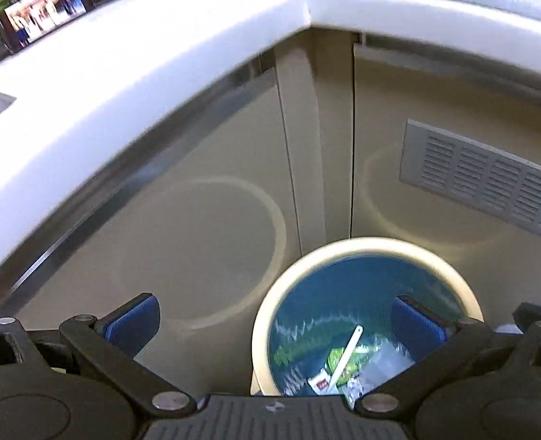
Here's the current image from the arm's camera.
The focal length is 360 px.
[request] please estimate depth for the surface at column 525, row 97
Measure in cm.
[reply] 24.3
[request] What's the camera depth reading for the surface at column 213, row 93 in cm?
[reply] 25.9
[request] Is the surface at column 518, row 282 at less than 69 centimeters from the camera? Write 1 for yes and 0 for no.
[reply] 1
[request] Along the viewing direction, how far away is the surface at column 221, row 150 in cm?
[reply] 29.3
